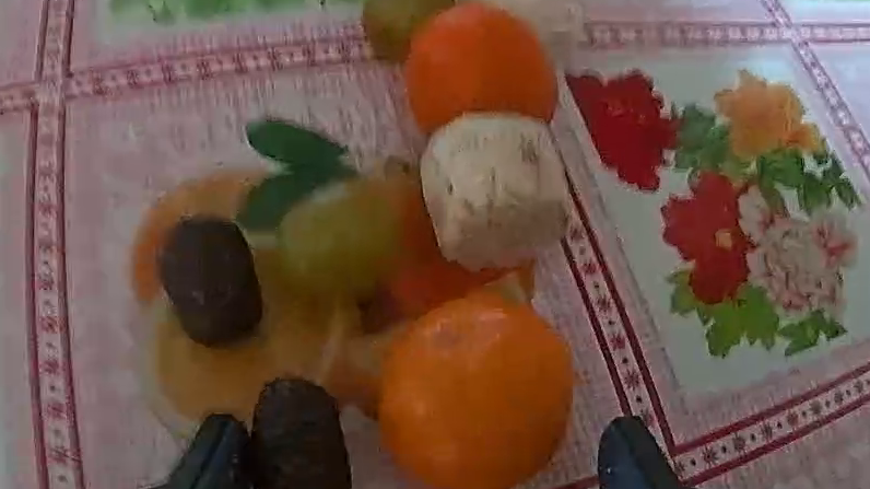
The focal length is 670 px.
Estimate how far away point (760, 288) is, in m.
0.161
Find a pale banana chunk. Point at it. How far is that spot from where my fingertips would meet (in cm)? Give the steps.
Where the fingertips would meet: at (424, 426), depth ≈ 13.1 cm
Pale banana chunk: at (490, 170), depth ≈ 12.8 cm
Forward = object depth - fingertip depth = 12.8 - 13.1 = -0.3 cm
Right of the fingertips ≈ 1.3 cm
Down from the fingertips ≈ -5.0 cm
Distance = sqrt(forward^2 + right^2 + down^2) = sqrt((-0.3)^2 + 1.3^2 + (-5.0)^2) = 5.2 cm
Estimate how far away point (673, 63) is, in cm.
19.4
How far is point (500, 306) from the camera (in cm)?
11.9
